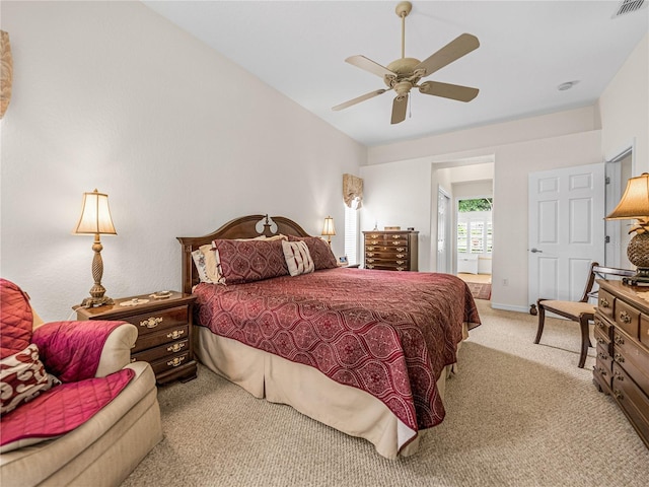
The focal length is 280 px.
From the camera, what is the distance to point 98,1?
213cm

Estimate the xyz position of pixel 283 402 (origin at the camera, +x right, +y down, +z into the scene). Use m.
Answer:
(-0.28, 1.07, 1.88)

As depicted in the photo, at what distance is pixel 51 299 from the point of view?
6.22ft

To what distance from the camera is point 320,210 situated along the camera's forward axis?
461cm

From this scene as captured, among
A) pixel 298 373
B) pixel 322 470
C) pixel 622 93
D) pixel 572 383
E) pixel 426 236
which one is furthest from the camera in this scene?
pixel 426 236

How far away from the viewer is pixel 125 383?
4.34 feet

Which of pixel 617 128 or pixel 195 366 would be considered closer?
pixel 195 366

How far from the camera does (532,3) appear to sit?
7.59 feet

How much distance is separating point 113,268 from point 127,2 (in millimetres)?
2187

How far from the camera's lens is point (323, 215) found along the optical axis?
4688mm

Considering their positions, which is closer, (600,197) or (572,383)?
(572,383)

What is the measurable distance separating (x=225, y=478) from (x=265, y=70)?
3694mm

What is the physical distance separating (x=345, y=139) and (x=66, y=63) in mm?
3993

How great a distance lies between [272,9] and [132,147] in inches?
65.7

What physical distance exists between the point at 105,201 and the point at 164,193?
0.62 metres

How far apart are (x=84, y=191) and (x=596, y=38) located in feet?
15.6

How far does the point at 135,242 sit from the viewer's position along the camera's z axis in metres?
2.34

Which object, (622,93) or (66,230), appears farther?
(622,93)

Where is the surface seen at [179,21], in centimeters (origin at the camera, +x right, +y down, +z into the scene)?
(-134, -206, 257)

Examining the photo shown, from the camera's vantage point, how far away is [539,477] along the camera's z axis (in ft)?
4.35

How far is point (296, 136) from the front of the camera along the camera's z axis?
4.04 m

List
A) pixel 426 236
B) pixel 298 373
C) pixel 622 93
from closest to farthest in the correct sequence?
pixel 298 373
pixel 622 93
pixel 426 236

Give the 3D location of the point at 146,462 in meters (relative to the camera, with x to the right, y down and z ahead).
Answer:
(-0.91, 1.11, 1.41)
